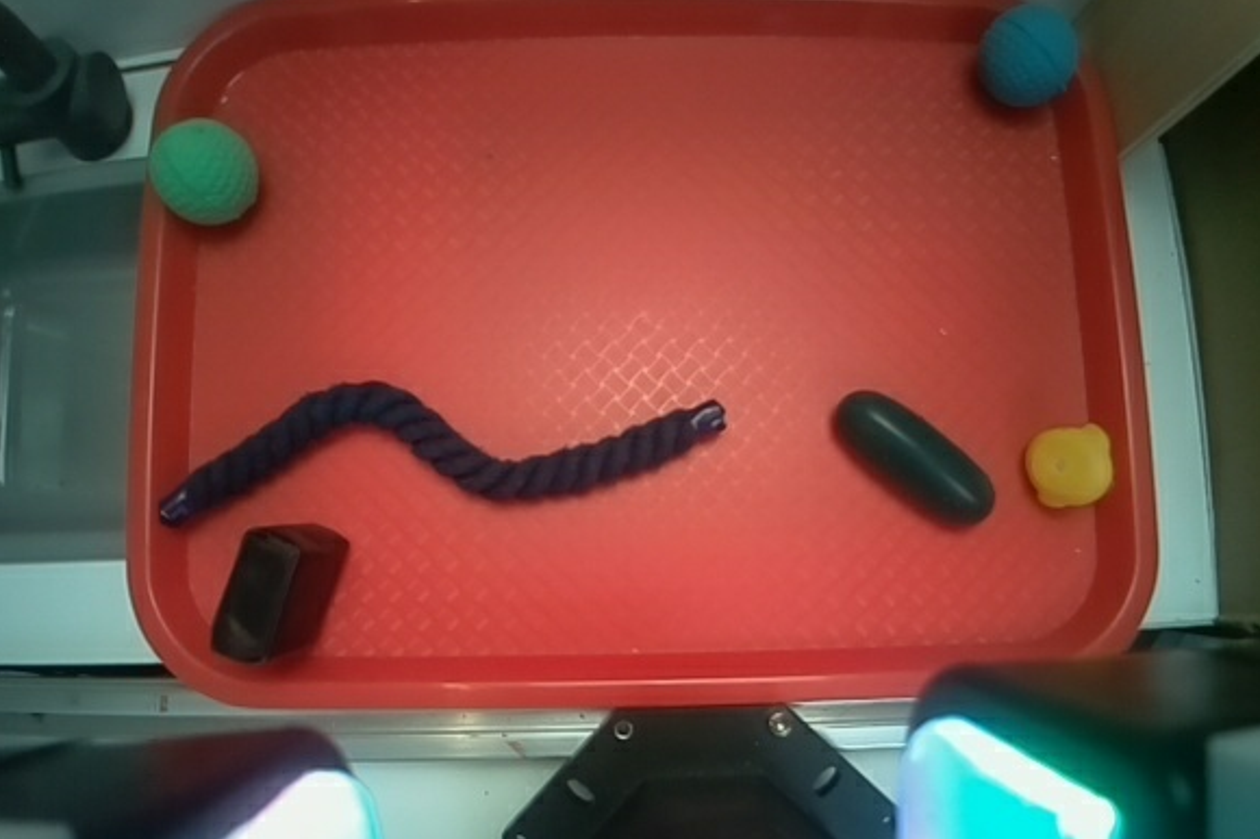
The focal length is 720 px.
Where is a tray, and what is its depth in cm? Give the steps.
Location: (639, 248)
Edges: (135, 347), (1139, 347)
Apparent size = 1139 − 135 = 1004 px
True size ≈ 41.5 cm
Depth = focal length × true size / apparent size = 720 × 41.5 / 1004 = 29.8 cm
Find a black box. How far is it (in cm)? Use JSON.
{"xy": [279, 587], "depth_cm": 24.5}
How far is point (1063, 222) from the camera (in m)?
0.307
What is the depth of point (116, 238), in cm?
30.1
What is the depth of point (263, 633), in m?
0.245
